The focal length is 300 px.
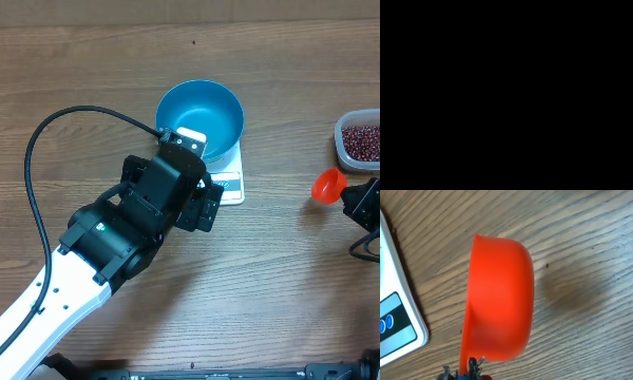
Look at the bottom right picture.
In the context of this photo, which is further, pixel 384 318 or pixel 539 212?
pixel 384 318

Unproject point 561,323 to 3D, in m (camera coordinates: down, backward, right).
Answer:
(0.031, -0.246, 0.043)

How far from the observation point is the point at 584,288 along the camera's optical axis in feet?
0.78

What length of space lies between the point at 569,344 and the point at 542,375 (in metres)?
0.04

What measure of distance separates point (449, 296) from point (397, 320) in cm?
6.3

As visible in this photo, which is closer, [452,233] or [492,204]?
[492,204]

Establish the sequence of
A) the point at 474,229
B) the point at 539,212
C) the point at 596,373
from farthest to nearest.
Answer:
the point at 474,229 > the point at 539,212 > the point at 596,373

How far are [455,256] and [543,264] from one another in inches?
3.63

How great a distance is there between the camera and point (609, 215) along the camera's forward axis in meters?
0.23

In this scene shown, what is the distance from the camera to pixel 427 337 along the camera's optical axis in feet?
1.01

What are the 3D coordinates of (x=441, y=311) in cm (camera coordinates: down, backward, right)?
(2.8, -30.0, -6.7)

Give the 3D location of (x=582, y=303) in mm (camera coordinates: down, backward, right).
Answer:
(14, -239, 58)

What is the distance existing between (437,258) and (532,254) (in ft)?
0.35

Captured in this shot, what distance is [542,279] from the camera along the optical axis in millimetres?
253

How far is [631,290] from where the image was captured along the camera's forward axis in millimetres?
224

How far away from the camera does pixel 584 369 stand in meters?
0.24

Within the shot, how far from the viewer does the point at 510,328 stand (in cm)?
12.8

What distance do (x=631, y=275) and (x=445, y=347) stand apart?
0.18 meters

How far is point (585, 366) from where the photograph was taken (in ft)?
0.78

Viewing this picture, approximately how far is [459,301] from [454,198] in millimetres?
103

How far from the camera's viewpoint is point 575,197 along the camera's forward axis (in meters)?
0.24

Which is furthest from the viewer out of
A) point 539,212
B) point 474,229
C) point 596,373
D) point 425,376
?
point 425,376

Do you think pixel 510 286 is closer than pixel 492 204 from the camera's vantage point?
Yes
